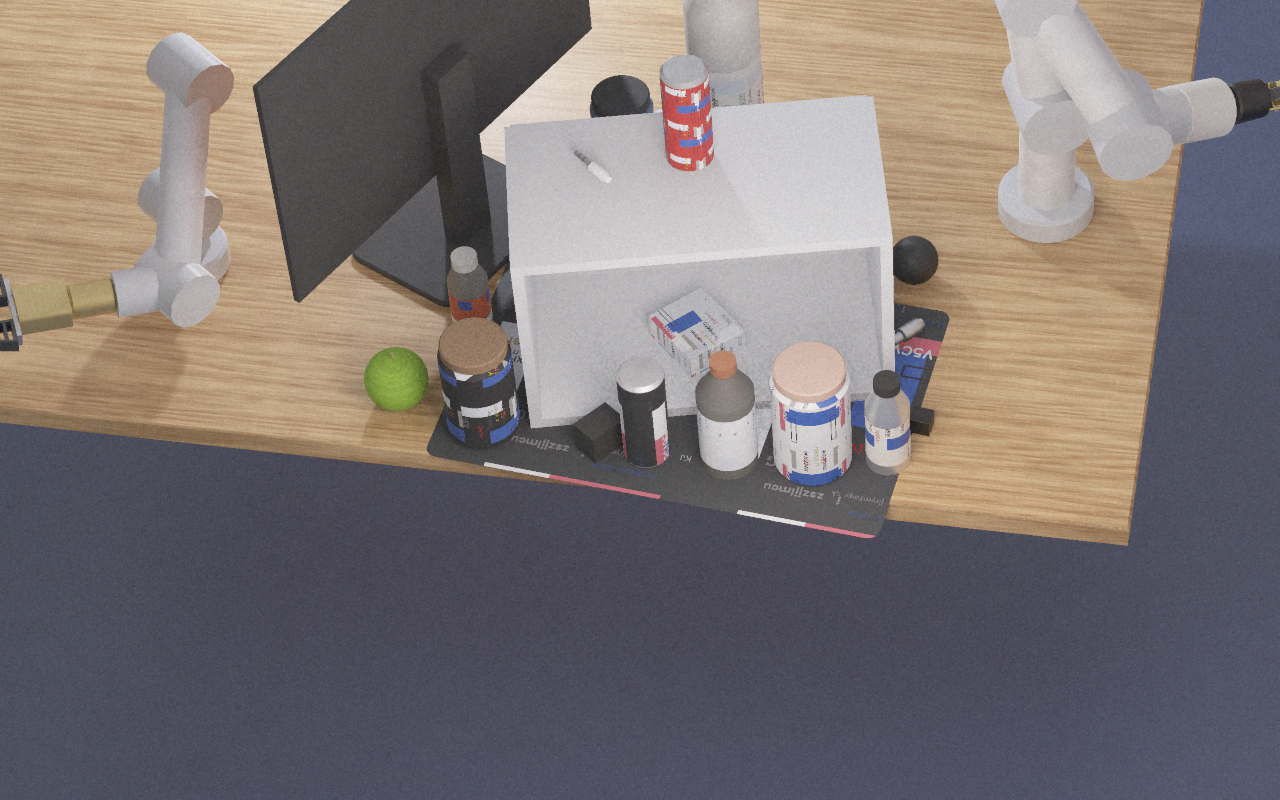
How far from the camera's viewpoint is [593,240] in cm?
401.7

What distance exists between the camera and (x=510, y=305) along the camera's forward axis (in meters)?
4.32

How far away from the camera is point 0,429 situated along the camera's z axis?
522.5cm

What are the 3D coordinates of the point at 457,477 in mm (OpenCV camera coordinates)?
(-251, 107, 5113)

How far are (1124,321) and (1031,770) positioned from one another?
742mm

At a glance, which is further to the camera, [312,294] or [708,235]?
[312,294]

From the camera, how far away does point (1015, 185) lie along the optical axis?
4.35 metres

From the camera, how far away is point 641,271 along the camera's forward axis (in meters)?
4.33

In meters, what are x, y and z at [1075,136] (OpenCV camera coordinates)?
(0.495, -0.299, 4.218)

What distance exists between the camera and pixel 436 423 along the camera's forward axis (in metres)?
4.21

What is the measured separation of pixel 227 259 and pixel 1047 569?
4.054 ft

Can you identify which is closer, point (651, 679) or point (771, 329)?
point (771, 329)

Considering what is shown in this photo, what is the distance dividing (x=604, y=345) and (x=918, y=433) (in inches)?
14.96

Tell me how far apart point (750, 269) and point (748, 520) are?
0.78 m

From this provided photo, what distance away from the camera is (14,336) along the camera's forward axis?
4.11 metres

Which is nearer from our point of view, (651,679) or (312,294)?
(312,294)

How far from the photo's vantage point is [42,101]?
4.60m
